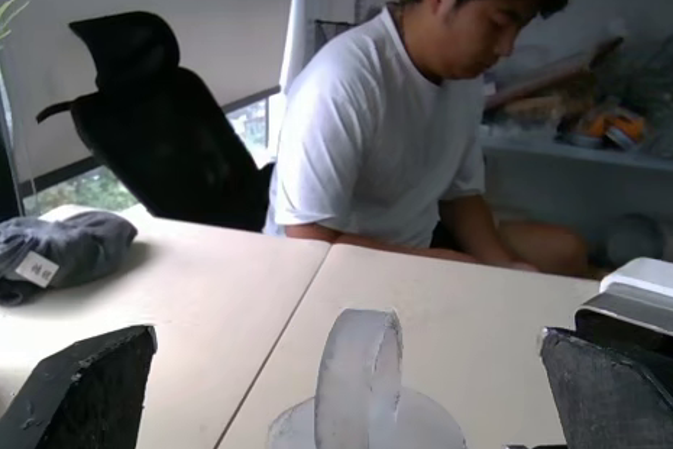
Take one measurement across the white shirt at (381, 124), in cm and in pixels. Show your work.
Actual size ≈ 36.3 cm
Endpoints: (371, 235), (391, 15)
Size in the image = √((391 - 371)² + (235 - 15)²) = 221 px
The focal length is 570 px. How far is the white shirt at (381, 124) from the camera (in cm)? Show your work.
Distance from the camera = focal length × actual size / size in the image = 570 × 36.3 / 221 = 93.6 cm
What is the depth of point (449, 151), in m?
1.05
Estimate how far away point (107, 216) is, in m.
0.62
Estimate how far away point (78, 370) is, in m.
0.07
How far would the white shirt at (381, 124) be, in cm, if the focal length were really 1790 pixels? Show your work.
Distance from the camera = focal length × actual size / size in the image = 1790 × 36.3 / 221 = 294.0 cm
